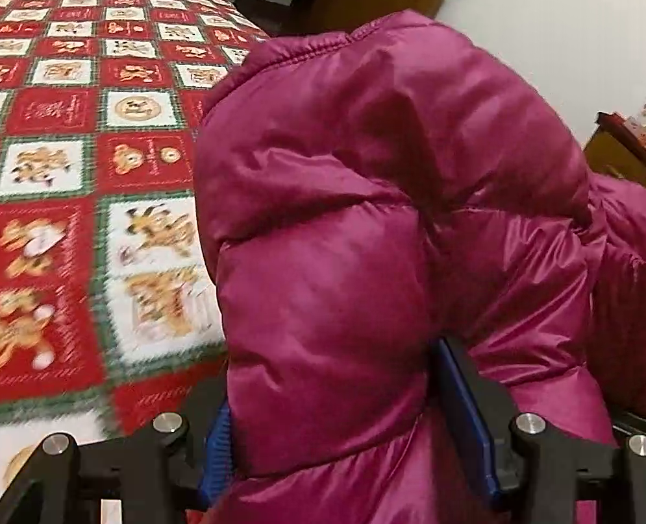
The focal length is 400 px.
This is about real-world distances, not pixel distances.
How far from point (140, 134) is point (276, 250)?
314mm

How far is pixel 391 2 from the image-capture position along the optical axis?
2001mm

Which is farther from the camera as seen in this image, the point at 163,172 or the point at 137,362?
the point at 163,172

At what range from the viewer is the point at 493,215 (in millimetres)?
111

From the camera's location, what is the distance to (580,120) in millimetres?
1447

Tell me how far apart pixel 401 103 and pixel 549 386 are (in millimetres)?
100

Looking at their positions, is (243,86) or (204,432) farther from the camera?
(243,86)

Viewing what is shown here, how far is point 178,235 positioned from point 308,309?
20.8 centimetres

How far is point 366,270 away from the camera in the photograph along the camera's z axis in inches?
3.89

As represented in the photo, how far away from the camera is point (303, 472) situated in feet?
0.31

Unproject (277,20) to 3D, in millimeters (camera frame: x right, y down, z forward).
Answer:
(-502, -2474, 3561)

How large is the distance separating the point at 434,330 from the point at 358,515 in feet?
0.19

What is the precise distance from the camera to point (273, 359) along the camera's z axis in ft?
0.31

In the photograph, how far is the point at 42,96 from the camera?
12.61 inches

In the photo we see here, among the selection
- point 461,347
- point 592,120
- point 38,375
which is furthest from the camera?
point 592,120

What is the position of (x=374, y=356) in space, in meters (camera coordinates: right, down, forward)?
(0.013, 0.024, 0.099)

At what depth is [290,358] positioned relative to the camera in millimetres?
93

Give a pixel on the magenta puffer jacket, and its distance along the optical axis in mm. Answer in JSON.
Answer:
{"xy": [395, 210], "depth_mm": 104}
